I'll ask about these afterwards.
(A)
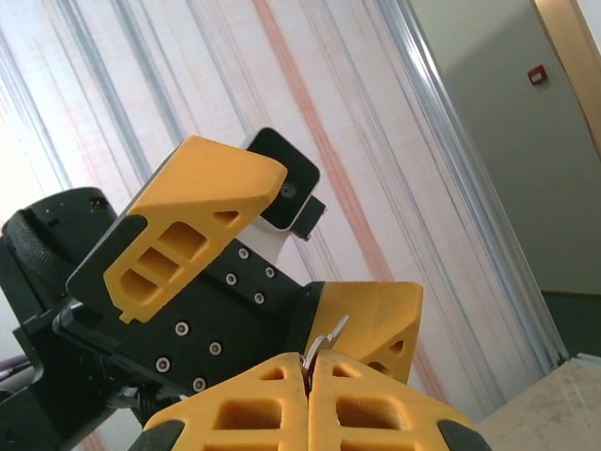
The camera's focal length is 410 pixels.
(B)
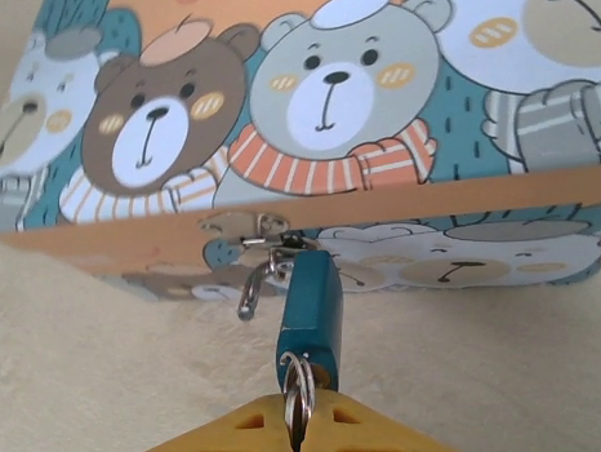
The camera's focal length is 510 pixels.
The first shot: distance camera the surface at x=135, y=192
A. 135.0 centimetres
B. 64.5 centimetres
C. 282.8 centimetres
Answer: B. 64.5 centimetres
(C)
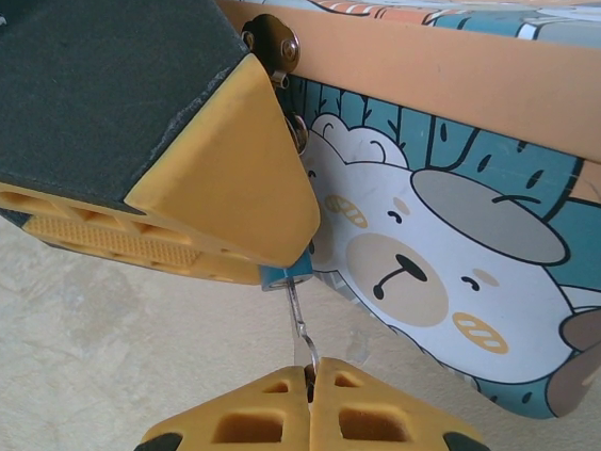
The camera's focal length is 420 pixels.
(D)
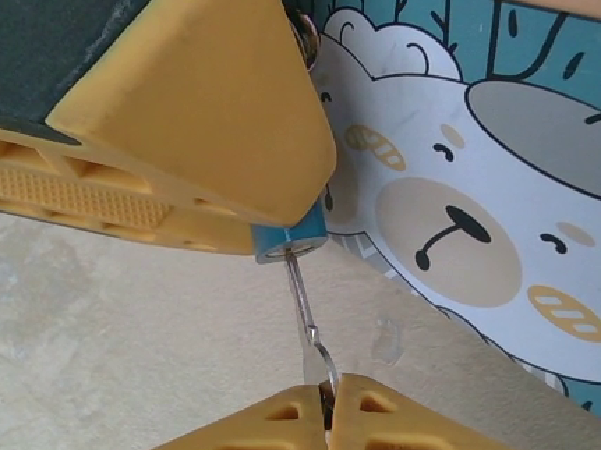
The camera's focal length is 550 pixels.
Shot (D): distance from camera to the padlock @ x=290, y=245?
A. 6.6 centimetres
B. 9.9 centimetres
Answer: B. 9.9 centimetres
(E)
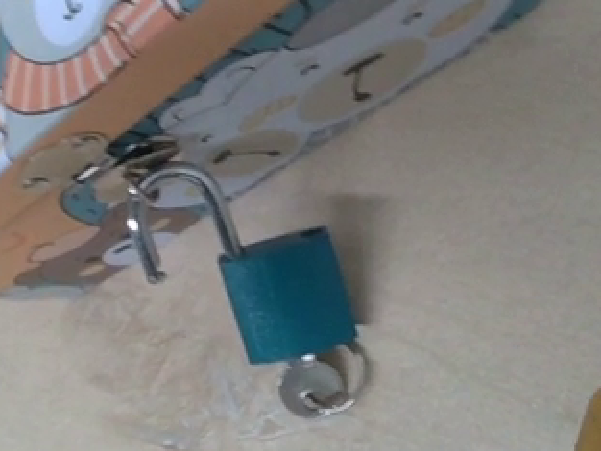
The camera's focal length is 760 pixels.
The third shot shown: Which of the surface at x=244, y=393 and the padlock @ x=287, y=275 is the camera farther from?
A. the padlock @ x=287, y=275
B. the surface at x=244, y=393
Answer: A. the padlock @ x=287, y=275
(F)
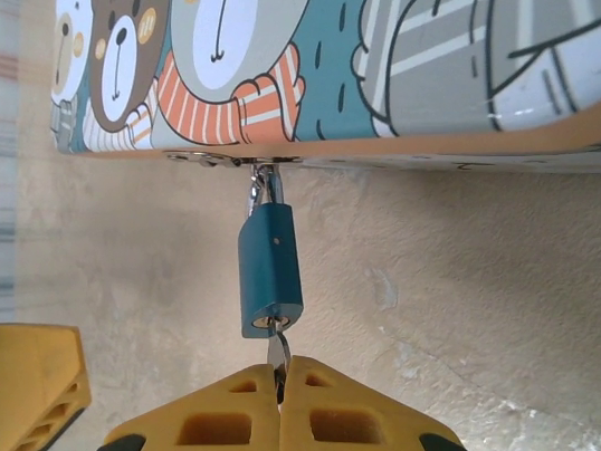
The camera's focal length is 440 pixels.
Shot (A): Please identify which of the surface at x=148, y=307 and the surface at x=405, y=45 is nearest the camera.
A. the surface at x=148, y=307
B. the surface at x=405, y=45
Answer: A. the surface at x=148, y=307
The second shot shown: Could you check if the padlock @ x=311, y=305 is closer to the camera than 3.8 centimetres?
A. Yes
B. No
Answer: B. No
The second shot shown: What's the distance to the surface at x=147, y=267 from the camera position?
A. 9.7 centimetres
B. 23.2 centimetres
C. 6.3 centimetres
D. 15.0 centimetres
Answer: D. 15.0 centimetres
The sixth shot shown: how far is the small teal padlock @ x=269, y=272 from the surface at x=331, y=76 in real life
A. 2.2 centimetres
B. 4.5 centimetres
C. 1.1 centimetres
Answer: B. 4.5 centimetres
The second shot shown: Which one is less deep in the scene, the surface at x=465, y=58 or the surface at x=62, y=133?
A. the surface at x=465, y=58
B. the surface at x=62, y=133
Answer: A. the surface at x=465, y=58
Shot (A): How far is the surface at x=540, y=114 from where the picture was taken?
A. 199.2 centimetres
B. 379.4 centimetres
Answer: A. 199.2 centimetres
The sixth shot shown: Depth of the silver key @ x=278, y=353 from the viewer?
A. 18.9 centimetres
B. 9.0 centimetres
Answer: B. 9.0 centimetres
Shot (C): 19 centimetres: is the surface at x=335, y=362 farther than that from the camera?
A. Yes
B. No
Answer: B. No
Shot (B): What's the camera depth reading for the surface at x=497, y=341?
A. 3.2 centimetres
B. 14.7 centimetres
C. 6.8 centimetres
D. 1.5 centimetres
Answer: B. 14.7 centimetres
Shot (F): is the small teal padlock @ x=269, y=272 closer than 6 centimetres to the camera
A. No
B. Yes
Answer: A. No
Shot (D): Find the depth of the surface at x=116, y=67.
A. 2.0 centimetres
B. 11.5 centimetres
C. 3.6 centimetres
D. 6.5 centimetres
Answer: D. 6.5 centimetres
